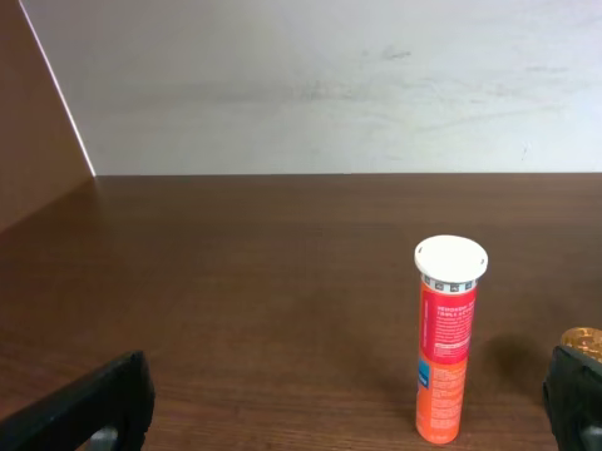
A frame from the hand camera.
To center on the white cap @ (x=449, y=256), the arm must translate right.
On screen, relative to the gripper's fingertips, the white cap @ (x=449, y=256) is higher.
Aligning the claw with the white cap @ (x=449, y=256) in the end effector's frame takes 1.8 in right and 0.9 in down.
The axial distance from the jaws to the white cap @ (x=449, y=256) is 3.7 in.
